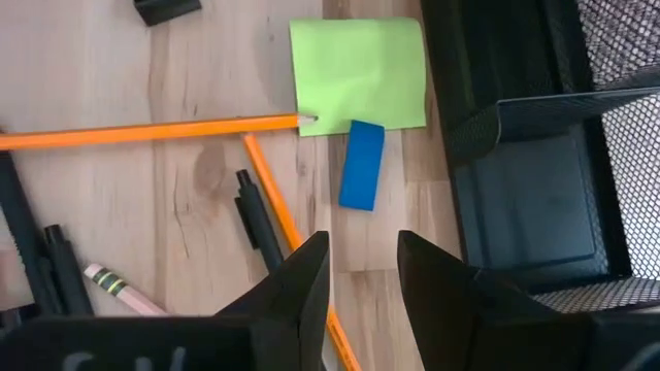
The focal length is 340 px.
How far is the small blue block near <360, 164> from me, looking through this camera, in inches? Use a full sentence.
The small blue block near <360, 164> sits 7.4 inches from the camera.
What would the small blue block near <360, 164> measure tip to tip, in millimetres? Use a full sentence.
The longest visible dimension of the small blue block near <360, 164> is 50 millimetres.
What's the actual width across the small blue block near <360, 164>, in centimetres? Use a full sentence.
The real width of the small blue block near <360, 164> is roughly 2.0 centimetres.
